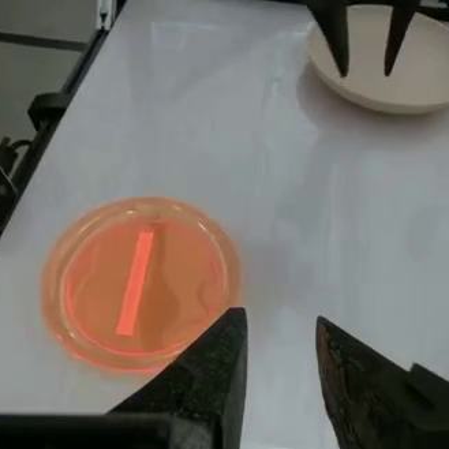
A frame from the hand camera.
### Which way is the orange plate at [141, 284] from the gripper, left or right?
left

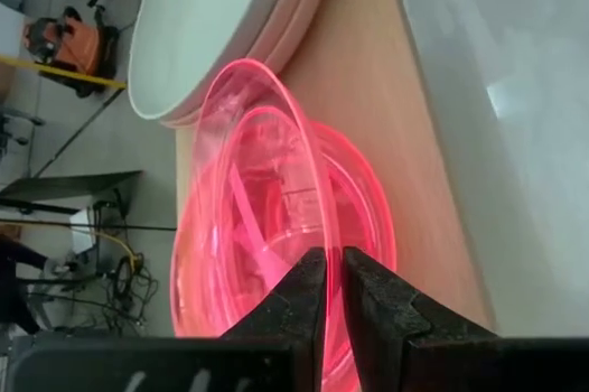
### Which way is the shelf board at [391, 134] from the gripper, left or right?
right

